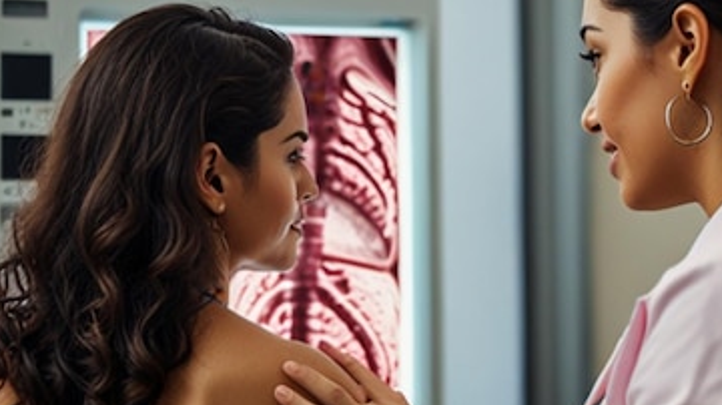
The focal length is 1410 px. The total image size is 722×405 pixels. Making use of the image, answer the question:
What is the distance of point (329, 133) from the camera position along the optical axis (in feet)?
7.41

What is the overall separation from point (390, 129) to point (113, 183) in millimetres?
1052

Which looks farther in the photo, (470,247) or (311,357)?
(470,247)

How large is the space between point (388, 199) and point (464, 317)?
3.38ft

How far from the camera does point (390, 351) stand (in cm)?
229

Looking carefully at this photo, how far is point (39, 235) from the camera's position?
4.25 ft

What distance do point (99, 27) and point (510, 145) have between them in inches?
52.1

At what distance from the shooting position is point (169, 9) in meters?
1.34

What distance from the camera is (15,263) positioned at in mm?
1339

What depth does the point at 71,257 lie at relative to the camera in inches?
49.9

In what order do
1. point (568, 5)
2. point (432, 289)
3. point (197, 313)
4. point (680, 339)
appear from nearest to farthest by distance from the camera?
point (680, 339), point (197, 313), point (432, 289), point (568, 5)

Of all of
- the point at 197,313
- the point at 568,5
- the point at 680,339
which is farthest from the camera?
the point at 568,5

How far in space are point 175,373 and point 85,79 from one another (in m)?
0.30

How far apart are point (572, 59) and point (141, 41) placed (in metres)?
1.96

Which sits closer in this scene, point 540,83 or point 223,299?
point 223,299

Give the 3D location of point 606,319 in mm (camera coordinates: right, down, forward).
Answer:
(570, 272, 3250)

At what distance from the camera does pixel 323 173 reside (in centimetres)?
226

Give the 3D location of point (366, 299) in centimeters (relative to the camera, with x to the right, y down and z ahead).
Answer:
(1, 16, 226)

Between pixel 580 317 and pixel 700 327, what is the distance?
2310 mm

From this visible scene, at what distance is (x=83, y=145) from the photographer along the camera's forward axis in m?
1.30

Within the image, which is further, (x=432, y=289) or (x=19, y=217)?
(x=432, y=289)

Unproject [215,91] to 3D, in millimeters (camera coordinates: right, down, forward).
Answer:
(-133, -102, 1306)

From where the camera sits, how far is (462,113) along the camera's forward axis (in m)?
3.23
